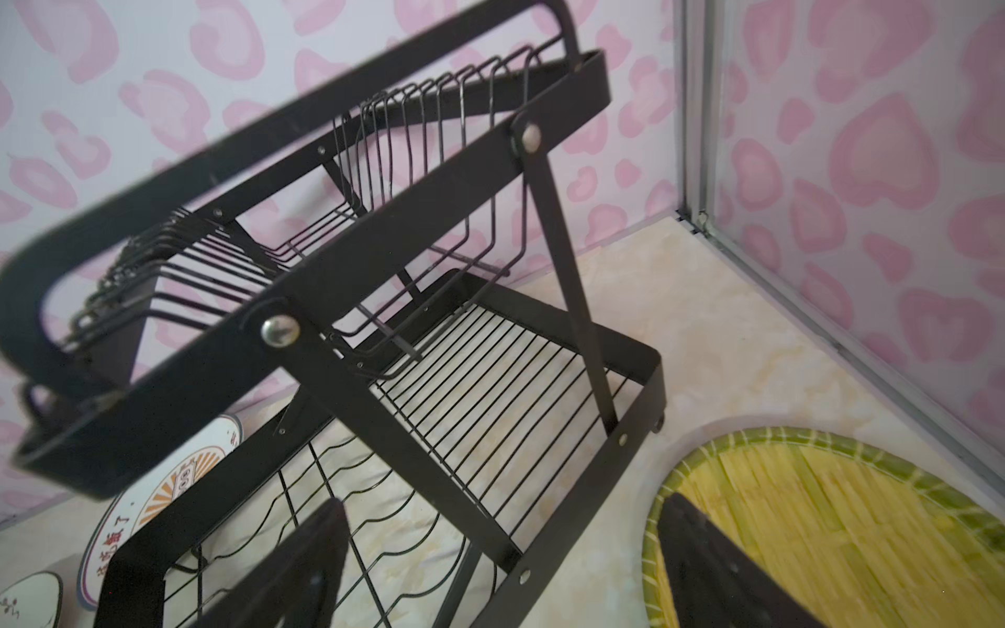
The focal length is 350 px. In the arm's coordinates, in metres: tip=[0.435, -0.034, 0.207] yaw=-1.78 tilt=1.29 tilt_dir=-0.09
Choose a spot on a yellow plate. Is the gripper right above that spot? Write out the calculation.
Yellow plate: at (815, 517)
Going straight down, the gripper lands at: (615, 620)
Error right in the image ≈ 0.127 m
Error up in the image ≈ 0.037 m
Image right, in the arm's axes = (cos(yaw), sin(yaw)) = (cos(-1.78), sin(-1.78)) = (-0.208, -0.978)
Image up, in the arm's axes = (-sin(yaw), cos(yaw)) = (0.978, -0.208)
Move = error right × image right + error up × image up = 0.127 × (-0.208, -0.978) + 0.037 × (0.978, -0.208) = (0.010, -0.132) m
Goal = tip + move = (0.435, -0.034) + (0.010, -0.132) = (0.445, -0.166) m
Distance to move = √(0.010² + (-0.132)²) = 0.132 m
Lined up (within 0.02 m)? 0.132 ≥ 0.02, so no
